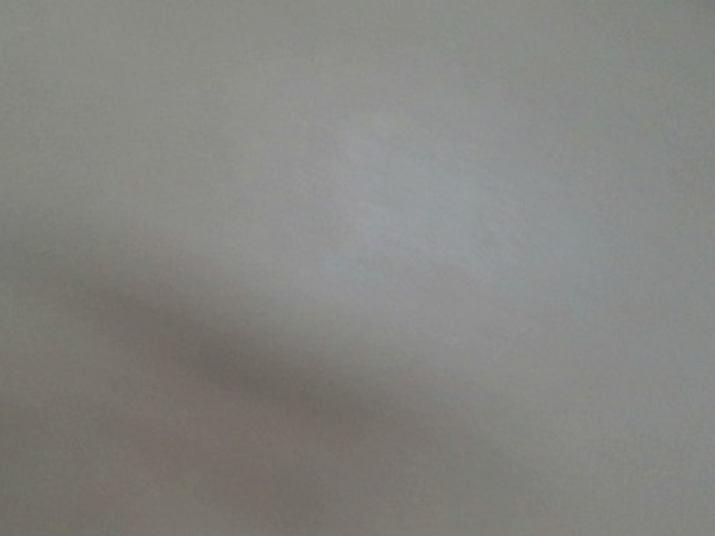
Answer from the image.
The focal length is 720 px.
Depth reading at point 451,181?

481 millimeters

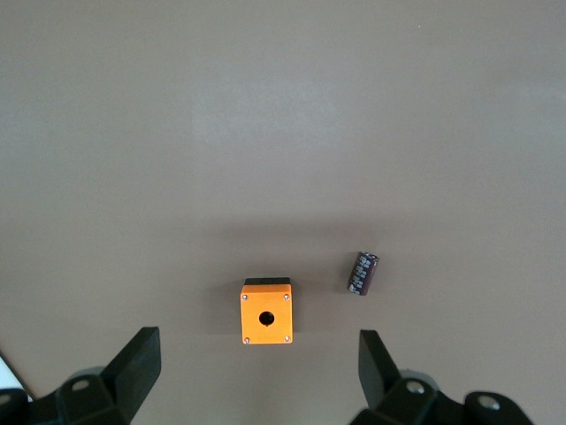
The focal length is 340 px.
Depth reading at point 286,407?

576 millimeters

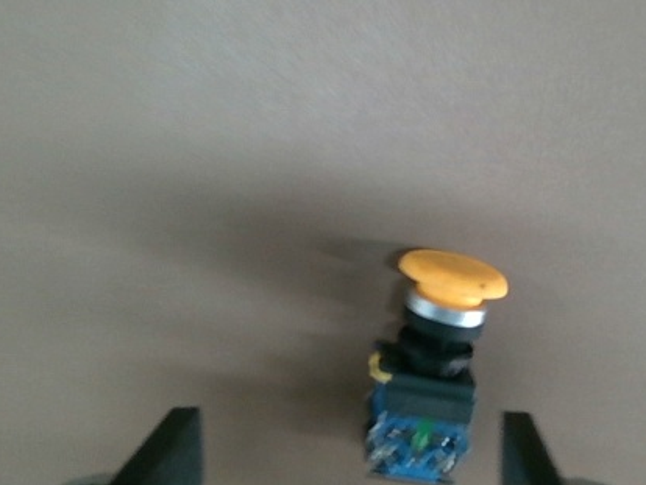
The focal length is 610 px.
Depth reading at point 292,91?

220 millimeters

